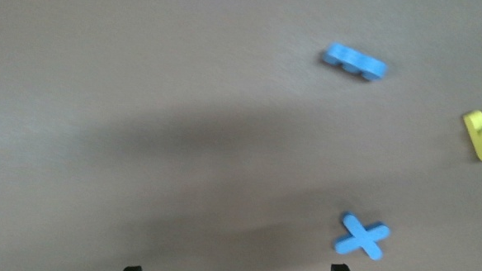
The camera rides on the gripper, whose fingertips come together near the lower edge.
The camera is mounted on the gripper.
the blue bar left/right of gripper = right
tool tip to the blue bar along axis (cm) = 3.2
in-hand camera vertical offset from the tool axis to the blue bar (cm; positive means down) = -10.9
